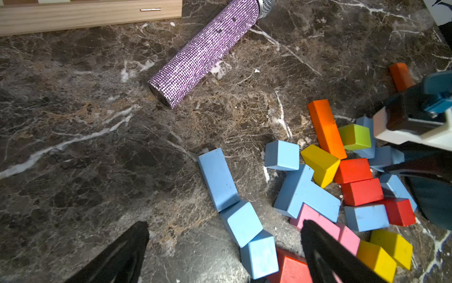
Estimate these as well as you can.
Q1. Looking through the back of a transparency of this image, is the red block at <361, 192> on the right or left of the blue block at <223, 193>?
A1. Left

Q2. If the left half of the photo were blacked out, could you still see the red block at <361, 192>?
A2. Yes

